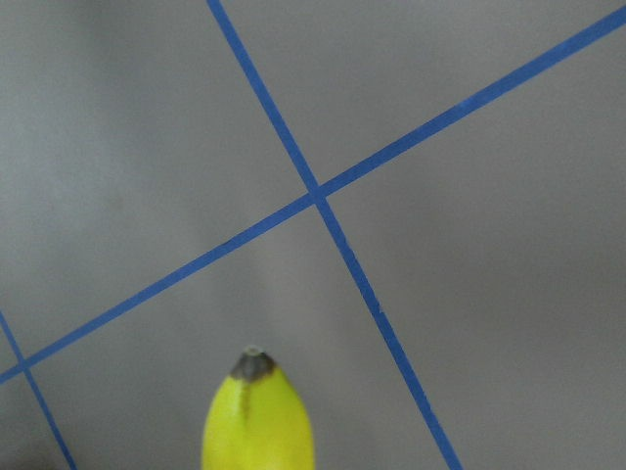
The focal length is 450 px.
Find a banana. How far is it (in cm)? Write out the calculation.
Location: (257, 428)
Opposite edges: (210, 408), (304, 408)
Apparent span = 304 - 210 = 94 px
True span ≈ 2.7 cm
Depth = focal length · true span / apparent span = 450 · 2.7 / 94 = 12.9 cm
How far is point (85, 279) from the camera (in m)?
0.456
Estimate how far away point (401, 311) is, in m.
0.349
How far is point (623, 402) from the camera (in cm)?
30.5
